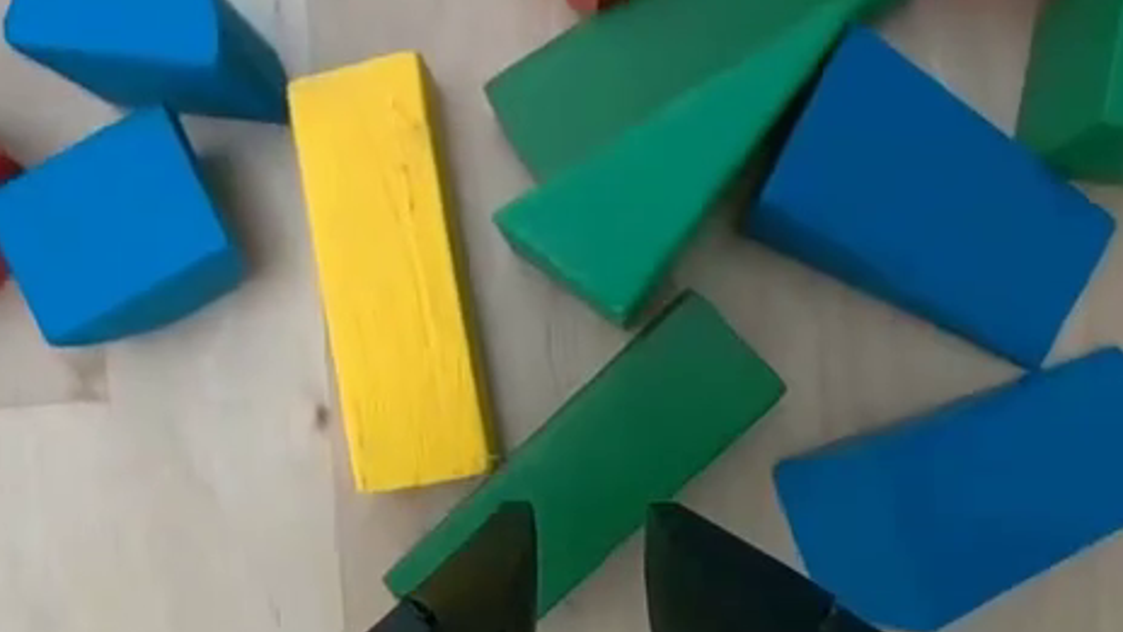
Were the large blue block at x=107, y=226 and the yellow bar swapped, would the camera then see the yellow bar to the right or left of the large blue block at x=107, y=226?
left

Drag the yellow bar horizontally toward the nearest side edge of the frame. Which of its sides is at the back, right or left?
right

